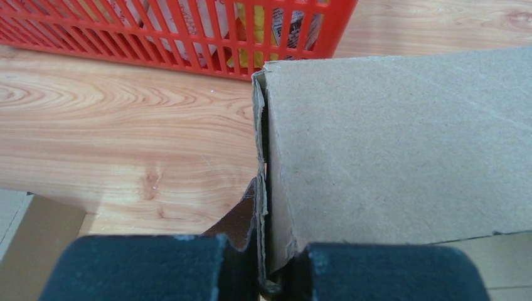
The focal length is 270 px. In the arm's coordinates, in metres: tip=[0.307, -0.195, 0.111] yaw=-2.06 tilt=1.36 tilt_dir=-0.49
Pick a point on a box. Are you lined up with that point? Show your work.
Box: pixel (394, 134)
Going straight down, the gripper lands at: (268, 184)
Error right in the picture ~ 0.044 m
Error up in the picture ~ -0.002 m
Picture right, in the arm's axes = (cos(yaw), sin(yaw)) = (cos(-2.06), sin(-2.06)) = (-0.470, -0.883)
Picture up, in the arm's axes = (-sin(yaw), cos(yaw)) = (0.883, -0.470)
Move = error right * picture right + error up * picture up = 0.044 * (-0.470, -0.883) + (-0.002) * (0.883, -0.470) = (-0.022, -0.038) m
Goal = tip + move = (0.307, -0.195) + (-0.022, -0.038) = (0.285, -0.233) m
Distance to move = sqrt((-0.022)**2 + (-0.038)**2) = 0.044 m
Lined up (within 0.02 m)? 0.044 >= 0.02, so no
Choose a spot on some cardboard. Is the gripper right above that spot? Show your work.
Cardboard: pixel (41, 222)
Going straight down, the gripper lands at: (268, 184)
Error right in the picture ~ -0.167 m
Error up in the picture ~ -0.011 m
Picture right, in the arm's axes = (cos(yaw), sin(yaw)) = (cos(-2.06), sin(-2.06)) = (-0.470, -0.883)
Picture up, in the arm's axes = (-sin(yaw), cos(yaw)) = (0.883, -0.470)
Move = error right * picture right + error up * picture up = -0.167 * (-0.470, -0.883) + (-0.011) * (0.883, -0.470) = (0.069, 0.153) m
Goal = tip + move = (0.307, -0.195) + (0.069, 0.153) = (0.376, -0.042) m
Distance to move = sqrt(0.069**2 + 0.153**2) = 0.168 m
Lined up (within 0.02 m)? 0.168 >= 0.02, so no
